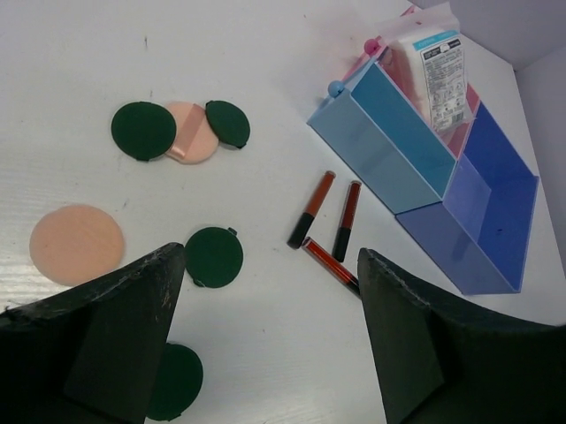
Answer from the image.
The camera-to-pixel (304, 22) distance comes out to 44.8 cm.
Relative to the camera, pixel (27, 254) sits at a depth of 23.8 cm.
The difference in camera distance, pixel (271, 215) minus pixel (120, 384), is 25.7 cm.
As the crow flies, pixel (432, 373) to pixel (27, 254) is 26.5 cm.
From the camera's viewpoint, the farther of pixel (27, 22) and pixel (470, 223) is pixel (470, 223).
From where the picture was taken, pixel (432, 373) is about 7.4 cm away.
